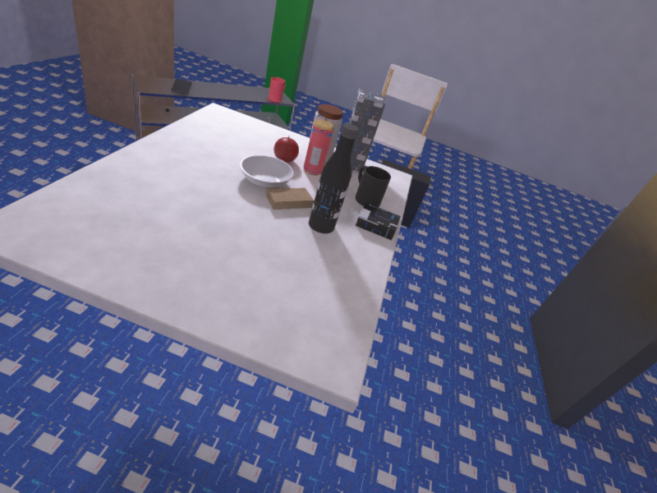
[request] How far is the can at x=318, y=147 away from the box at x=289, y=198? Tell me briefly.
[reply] Around 0.185 m, point to point.
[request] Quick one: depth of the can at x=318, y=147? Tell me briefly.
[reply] 0.968 m from the camera.
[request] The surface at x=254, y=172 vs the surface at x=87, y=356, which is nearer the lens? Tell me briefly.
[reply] The surface at x=254, y=172.
